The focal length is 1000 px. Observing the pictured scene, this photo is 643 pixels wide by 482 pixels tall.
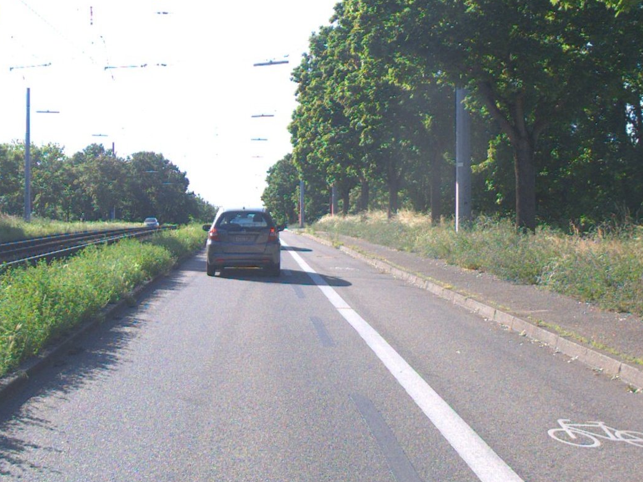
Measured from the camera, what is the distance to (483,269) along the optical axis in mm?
22786

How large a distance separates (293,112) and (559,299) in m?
46.0

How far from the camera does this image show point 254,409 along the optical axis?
762cm

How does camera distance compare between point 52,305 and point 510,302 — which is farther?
point 510,302

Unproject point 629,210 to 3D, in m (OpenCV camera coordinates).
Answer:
(9.92, -0.96, 32.66)

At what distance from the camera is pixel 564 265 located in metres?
17.1

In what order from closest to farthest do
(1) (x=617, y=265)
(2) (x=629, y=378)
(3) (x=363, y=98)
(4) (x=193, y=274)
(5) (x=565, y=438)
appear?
(5) (x=565, y=438) → (2) (x=629, y=378) → (1) (x=617, y=265) → (4) (x=193, y=274) → (3) (x=363, y=98)

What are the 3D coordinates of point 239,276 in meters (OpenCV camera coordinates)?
(-1.78, 0.74, 21.64)

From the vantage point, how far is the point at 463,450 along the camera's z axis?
255 inches

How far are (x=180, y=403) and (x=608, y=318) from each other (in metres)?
7.21

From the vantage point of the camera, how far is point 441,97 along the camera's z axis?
3334 cm

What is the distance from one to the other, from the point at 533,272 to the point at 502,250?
1.17 meters

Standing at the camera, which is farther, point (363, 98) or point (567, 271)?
point (363, 98)

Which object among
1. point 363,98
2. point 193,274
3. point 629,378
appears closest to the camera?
point 629,378

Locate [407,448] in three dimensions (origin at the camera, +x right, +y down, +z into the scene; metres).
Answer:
(0.55, 1.26, 6.45)

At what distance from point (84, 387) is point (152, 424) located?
1579 millimetres

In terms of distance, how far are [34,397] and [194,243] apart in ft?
86.2

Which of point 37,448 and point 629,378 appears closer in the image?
point 37,448

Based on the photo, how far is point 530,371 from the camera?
9.89 metres

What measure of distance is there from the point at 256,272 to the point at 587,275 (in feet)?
32.1

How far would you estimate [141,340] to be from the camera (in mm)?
11410

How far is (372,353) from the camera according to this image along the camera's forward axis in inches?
420

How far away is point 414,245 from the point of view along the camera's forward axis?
32.8m
